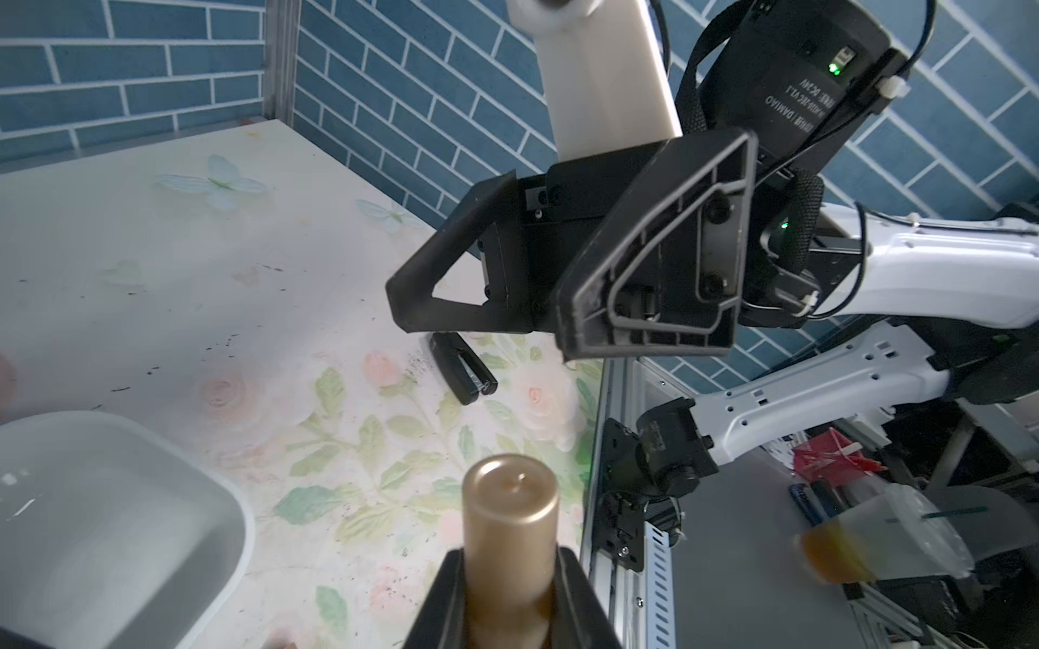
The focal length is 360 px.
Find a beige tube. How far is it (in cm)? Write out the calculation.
Pixel: (510, 490)
Opposite edges: (464, 551), (554, 551)
Apparent span = 554 - 464 = 90 px
Physical span: about 1.9 cm
Distance from the camera = focal length * physical span / apparent span = 360 * 1.9 / 90 = 7.6 cm
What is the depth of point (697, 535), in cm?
52.0
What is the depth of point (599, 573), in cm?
41.2
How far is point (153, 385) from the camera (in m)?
0.316
